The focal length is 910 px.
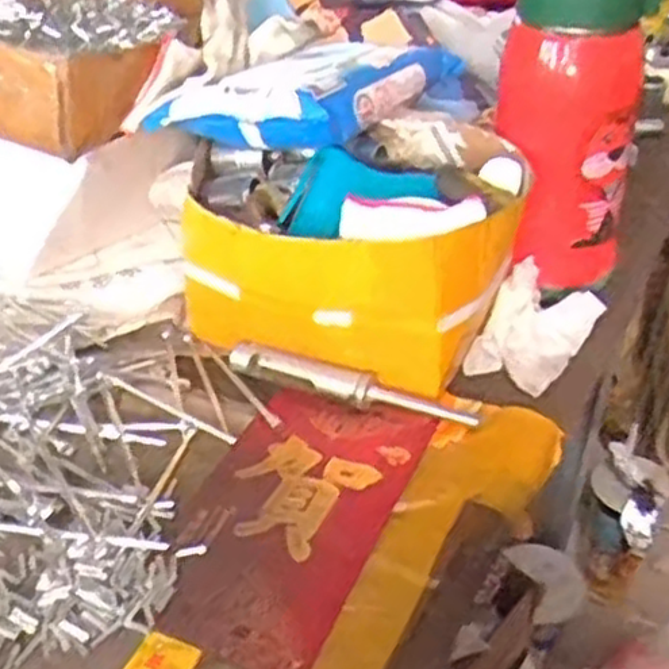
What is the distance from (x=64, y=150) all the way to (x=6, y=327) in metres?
0.104

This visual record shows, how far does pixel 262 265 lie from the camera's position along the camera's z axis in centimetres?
45.5

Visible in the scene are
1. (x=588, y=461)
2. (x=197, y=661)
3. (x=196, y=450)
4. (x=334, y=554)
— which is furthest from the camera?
(x=588, y=461)

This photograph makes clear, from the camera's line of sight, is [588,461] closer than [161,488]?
No

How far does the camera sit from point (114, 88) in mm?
492

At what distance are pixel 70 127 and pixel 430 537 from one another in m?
0.286

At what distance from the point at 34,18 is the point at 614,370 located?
85.7 centimetres

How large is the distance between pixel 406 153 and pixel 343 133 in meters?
0.065

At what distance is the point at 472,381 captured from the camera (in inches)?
19.21

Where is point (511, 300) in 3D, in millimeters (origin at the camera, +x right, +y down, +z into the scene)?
(98, -19, 503)

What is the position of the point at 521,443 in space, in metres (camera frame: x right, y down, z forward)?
(0.092, 0.054, 0.451)

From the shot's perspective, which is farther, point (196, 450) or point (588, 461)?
point (588, 461)

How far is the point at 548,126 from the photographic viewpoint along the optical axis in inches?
19.36

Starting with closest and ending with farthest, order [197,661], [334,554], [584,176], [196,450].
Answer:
[197,661] → [334,554] → [196,450] → [584,176]

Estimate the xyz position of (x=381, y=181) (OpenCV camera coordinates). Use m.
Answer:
(0.025, -0.080, 0.471)

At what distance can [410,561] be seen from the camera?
39.4cm

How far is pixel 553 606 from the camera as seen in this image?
841 millimetres

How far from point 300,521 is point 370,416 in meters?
0.078

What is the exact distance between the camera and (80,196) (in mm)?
542

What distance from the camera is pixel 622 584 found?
3.435 feet

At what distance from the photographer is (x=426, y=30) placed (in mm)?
665

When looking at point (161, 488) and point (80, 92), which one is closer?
point (161, 488)

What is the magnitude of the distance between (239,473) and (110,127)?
0.207 m
